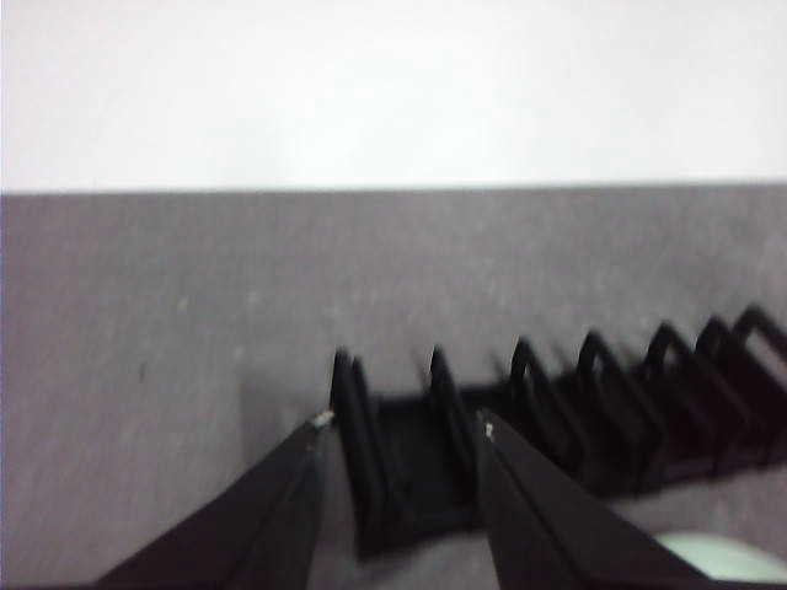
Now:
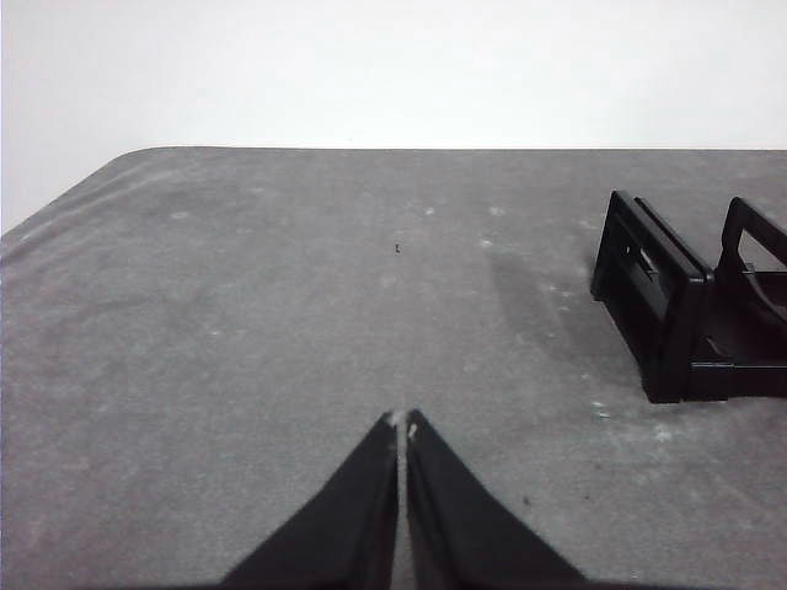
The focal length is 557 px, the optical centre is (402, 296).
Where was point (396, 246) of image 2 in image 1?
[141, 367]
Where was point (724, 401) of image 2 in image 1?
[415, 550]
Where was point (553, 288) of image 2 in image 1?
[295, 416]
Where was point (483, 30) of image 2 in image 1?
[236, 78]
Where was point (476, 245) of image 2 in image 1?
[228, 356]
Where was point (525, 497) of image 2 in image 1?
out of view
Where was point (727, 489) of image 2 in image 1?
out of view
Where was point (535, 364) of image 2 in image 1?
hidden
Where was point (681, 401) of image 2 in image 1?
[381, 555]
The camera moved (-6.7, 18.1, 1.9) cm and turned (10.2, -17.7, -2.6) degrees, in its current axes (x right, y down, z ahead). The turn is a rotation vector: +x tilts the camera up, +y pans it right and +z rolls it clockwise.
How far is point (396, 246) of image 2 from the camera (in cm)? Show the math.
Same point in image 1: (141, 367)
Lens distortion: small
With the camera's turn undone = (141, 367) rotated by (-10.2, 17.7, 2.6) degrees = (320, 453)
Disparity in y = 453 - 246 = 207 px
Pixels from centre = 453 - 296 = 157 px
Depth = (focal length · move down - pixels from centre · move ahead) / disparity = (557 · 18.1 - 157 · 1.9) / 207 = (10081.7 - 298.3) / 207 = 9783.4 / 207 = 47.3 cm
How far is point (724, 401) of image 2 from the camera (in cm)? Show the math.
Same point in image 1: (415, 550)
Lens distortion: small
With the camera's turn undone = (415, 550) rotated by (-10.2, 17.7, 2.6) degrees = (590, 707)
Disparity in y = 707 - 401 = 306 px
Pixels from centre = 707 - 296 = 411 px
Depth = (focal length · move down - pixels from centre · move ahead) / disparity = (557 · 18.1 - 411 · 1.9) / 306 = (10081.7 - 780.9) / 306 = 9300.8 / 306 = 30.4 cm
